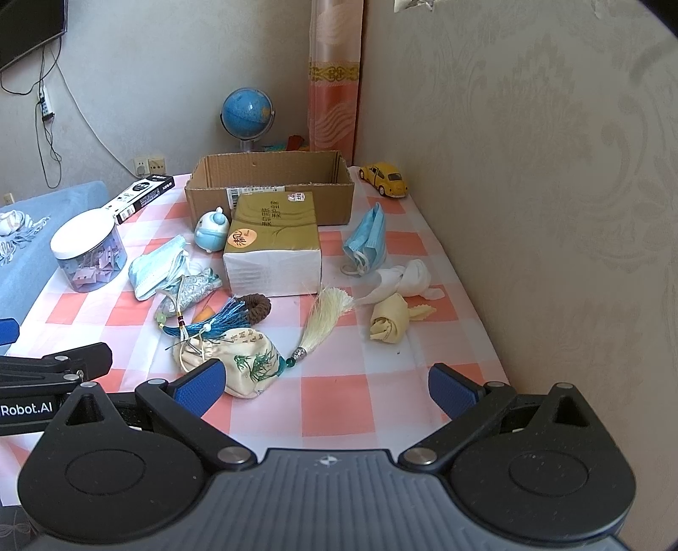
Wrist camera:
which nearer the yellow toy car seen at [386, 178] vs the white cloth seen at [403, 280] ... white cloth
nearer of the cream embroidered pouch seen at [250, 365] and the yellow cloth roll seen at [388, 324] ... cream embroidered pouch
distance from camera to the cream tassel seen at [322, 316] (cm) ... 30.3
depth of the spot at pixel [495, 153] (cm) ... 28.3
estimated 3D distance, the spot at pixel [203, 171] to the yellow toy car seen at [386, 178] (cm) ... 30.6
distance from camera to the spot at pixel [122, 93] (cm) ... 97.6
